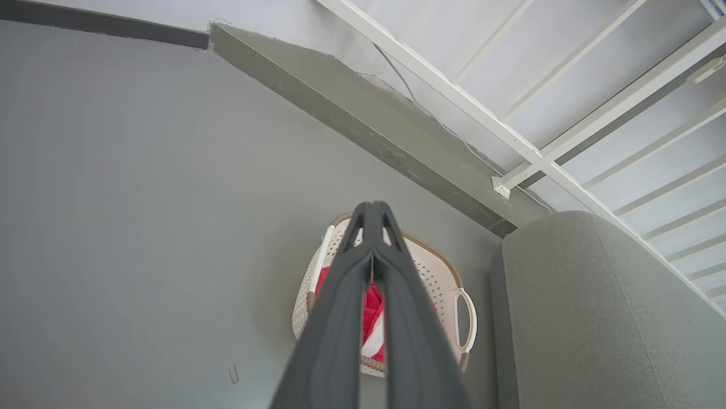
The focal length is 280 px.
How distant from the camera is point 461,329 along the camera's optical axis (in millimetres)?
621

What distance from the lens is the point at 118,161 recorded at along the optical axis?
1.496 feet

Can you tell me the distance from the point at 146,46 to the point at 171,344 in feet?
2.137

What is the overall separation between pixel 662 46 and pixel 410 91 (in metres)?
0.728

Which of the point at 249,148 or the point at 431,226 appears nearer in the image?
the point at 249,148

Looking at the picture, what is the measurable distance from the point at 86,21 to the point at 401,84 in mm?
872

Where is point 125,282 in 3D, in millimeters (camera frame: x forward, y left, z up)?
(374, 333, -124)

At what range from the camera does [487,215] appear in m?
0.885

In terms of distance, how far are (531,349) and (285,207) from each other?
21.67 inches

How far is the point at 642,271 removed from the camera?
498mm

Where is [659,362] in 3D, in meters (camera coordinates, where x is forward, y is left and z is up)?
(0.370, -0.440, -0.248)

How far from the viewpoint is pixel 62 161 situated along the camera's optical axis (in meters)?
0.410

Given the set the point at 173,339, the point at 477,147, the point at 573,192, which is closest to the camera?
the point at 173,339

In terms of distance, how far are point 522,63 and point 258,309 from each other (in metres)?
0.999

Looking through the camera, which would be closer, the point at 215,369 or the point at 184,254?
the point at 215,369

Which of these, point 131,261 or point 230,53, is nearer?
point 131,261

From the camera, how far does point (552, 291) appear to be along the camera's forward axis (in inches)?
20.87

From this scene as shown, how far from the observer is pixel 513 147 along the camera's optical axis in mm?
851

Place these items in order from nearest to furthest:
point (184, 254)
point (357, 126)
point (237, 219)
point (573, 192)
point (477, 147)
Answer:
point (184, 254), point (237, 219), point (357, 126), point (573, 192), point (477, 147)

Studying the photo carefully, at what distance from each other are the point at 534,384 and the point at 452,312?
18.7cm

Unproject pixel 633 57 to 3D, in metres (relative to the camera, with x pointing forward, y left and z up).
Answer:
(0.749, -0.786, 0.395)

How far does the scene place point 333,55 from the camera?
90.3 cm

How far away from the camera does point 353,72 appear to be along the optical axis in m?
0.914
